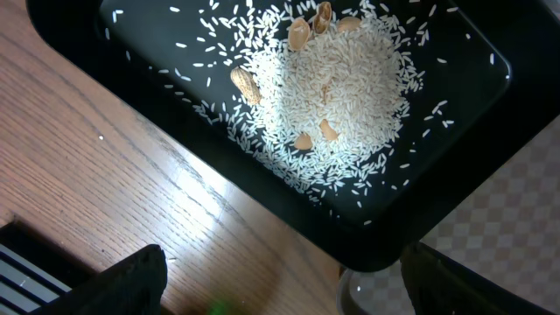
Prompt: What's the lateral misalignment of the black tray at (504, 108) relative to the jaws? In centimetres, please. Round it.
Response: 15 cm right

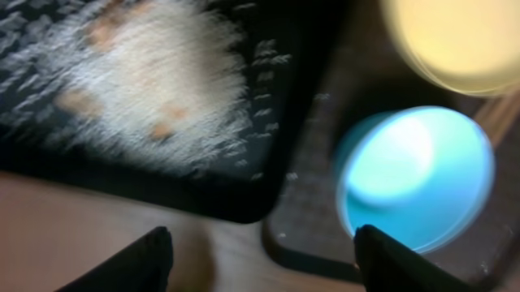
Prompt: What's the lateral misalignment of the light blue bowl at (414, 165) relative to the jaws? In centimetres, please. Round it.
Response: 14 cm right

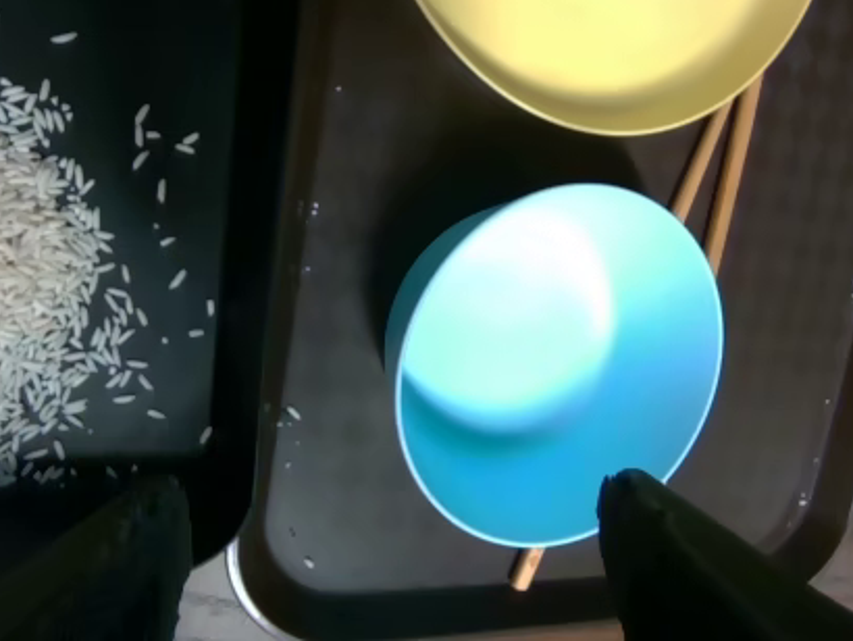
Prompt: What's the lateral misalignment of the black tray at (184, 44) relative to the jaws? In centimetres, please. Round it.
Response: 6 cm left

